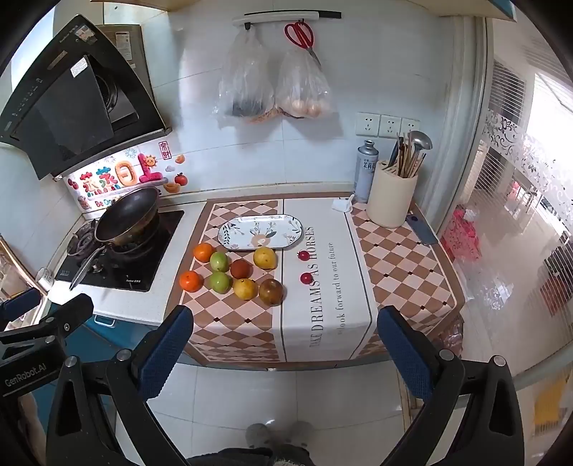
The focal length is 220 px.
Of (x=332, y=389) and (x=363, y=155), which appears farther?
(x=332, y=389)

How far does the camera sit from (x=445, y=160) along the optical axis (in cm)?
61.1

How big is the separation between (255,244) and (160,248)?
1.180 feet

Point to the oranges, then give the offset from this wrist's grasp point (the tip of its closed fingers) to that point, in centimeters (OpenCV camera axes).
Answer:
(191,280), offset (-26.4, 6.8, 44.5)

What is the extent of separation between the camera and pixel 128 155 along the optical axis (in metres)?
0.721

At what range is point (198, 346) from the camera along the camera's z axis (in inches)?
23.49

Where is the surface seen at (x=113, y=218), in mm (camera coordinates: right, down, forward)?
(-711, -102, 709)

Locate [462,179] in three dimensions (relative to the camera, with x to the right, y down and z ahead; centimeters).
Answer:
(65.9, -23.7, 59.9)

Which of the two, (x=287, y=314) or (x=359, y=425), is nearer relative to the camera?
(x=287, y=314)

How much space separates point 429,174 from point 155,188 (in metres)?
1.084

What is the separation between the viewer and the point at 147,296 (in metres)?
0.580

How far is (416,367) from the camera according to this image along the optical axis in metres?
0.067

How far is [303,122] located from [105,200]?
1060mm

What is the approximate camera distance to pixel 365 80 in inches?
21.79

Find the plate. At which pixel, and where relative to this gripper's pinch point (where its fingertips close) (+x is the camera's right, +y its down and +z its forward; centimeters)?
[283,224], offset (-0.6, -10.1, 62.3)

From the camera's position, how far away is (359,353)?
0.653m

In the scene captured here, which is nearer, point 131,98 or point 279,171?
point 131,98

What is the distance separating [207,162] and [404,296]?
0.826 metres

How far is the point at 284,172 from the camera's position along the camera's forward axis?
835 millimetres
